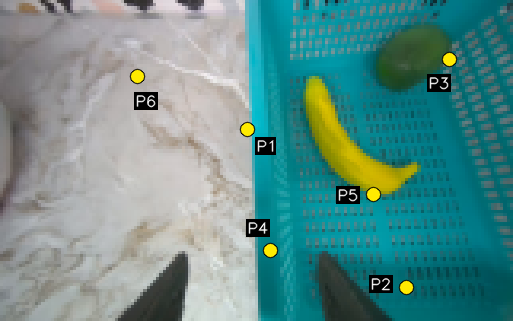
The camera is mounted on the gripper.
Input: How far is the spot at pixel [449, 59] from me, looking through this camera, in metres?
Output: The depth is 0.211m.
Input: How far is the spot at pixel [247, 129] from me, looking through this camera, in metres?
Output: The spot at pixel [247, 129] sits about 0.243m away.
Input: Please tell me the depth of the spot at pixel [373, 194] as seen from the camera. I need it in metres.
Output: About 0.205m from the camera.
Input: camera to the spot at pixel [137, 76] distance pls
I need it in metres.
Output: It's roughly 0.284m from the lens.
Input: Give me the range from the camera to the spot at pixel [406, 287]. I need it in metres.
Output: The spot at pixel [406, 287] sits about 0.182m away.
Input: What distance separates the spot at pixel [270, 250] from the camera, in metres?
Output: Approximately 0.109m.
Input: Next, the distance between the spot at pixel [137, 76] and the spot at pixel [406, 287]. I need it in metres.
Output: The distance is about 0.430m.
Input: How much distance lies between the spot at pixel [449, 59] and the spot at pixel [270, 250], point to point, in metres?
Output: Around 0.293m, point to point.
